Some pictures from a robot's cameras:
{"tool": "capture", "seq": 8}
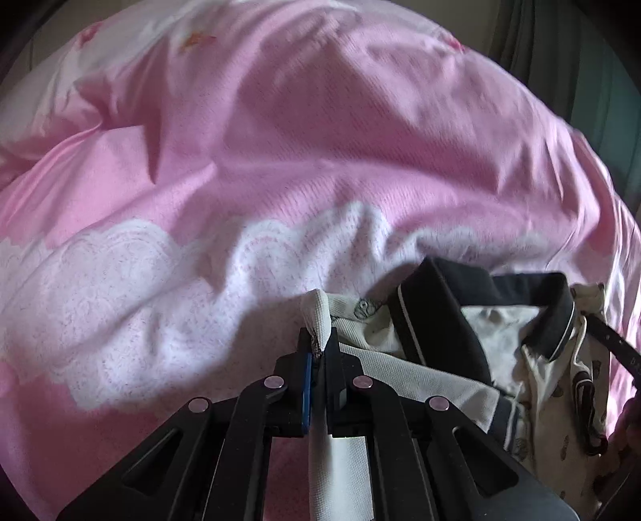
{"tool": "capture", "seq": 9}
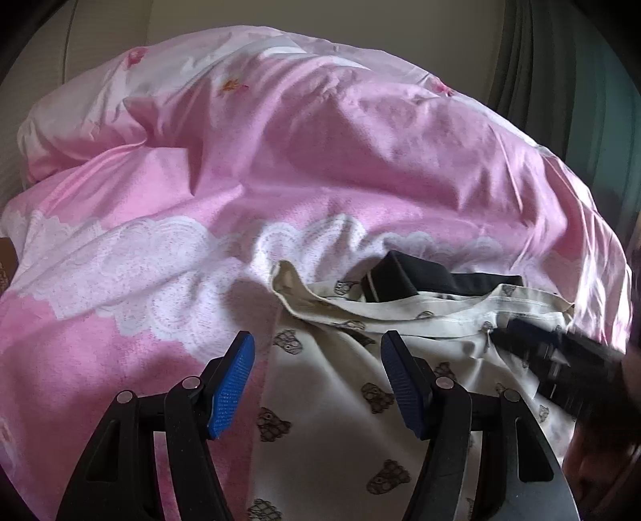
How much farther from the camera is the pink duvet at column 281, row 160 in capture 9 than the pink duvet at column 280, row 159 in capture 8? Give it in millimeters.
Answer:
78 mm
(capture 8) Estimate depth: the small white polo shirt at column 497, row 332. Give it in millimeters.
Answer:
136 mm
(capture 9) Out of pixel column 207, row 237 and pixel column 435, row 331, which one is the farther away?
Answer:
pixel column 207, row 237
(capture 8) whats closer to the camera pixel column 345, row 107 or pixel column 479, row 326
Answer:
pixel column 479, row 326
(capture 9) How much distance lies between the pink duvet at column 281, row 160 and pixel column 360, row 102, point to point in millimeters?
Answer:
116 mm
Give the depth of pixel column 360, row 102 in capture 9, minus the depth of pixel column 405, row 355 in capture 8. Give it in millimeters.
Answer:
111 mm
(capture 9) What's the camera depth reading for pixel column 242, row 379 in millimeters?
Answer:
96 mm
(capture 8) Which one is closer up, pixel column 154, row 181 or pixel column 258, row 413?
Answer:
pixel column 258, row 413
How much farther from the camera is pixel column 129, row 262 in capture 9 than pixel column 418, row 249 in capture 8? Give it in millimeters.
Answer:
29 mm
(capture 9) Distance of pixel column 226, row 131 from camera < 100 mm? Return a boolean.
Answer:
false
